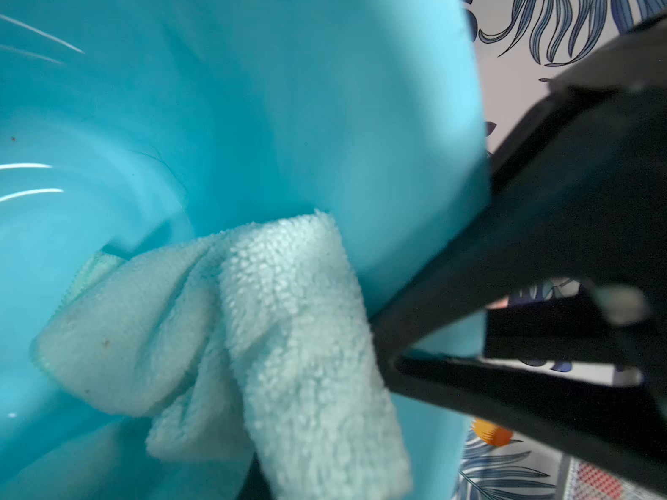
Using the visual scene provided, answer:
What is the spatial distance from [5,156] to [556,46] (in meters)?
0.651

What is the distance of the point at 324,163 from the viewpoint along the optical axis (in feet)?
0.251

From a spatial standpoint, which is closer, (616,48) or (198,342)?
(616,48)

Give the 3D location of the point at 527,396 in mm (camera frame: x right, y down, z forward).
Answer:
(47, 33, 76)

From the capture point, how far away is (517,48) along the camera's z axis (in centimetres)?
49.6

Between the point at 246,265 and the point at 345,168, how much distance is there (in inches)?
1.34

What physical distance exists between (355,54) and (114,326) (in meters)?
0.116

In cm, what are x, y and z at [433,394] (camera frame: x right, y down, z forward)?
(2.7, 3.7, 8.2)

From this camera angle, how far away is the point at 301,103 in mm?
70

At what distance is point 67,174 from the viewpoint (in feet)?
0.356

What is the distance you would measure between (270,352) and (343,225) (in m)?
0.037

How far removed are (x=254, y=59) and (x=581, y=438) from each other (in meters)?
0.109

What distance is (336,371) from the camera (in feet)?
0.210

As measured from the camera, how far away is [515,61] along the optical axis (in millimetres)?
510

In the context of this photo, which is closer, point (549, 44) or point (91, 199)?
point (91, 199)

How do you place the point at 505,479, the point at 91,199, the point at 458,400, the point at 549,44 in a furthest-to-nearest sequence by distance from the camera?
1. the point at 505,479
2. the point at 549,44
3. the point at 91,199
4. the point at 458,400

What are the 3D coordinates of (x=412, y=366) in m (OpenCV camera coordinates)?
(0.022, 0.031, 0.086)

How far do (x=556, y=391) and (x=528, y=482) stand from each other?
657mm

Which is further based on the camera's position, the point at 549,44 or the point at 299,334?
the point at 549,44

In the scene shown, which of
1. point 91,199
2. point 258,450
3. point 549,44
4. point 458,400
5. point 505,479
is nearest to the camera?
point 258,450

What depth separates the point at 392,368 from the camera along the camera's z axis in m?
0.084

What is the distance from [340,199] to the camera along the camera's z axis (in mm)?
78

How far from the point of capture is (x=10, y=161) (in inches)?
3.68
